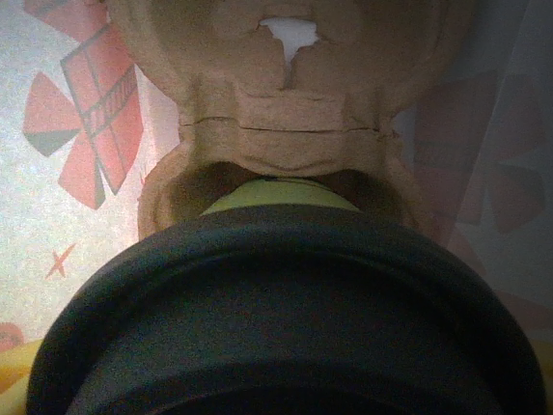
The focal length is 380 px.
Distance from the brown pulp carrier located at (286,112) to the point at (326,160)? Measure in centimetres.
2 centimeters

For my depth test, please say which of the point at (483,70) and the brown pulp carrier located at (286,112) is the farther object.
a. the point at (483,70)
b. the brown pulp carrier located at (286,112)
a

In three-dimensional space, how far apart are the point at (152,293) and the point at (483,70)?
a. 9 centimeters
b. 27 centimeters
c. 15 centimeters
c

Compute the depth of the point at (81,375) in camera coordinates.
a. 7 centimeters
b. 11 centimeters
a

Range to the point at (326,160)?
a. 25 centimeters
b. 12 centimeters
b

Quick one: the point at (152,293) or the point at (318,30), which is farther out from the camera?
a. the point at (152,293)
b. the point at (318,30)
b

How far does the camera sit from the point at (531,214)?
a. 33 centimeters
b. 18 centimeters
b

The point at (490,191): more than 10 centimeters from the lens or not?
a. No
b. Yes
b

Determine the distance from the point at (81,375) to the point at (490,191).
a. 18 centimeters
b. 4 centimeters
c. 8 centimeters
a

